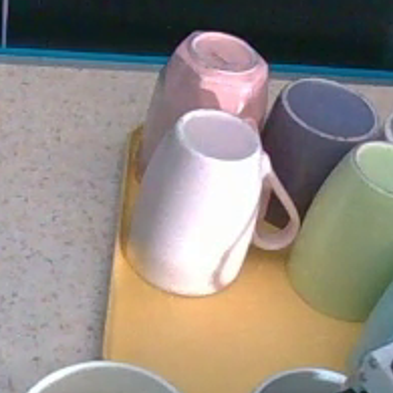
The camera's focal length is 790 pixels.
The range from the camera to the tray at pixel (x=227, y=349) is 48.9 cm.
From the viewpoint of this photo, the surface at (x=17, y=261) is 51.3 cm away.
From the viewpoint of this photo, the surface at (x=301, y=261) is 53.2 cm away.
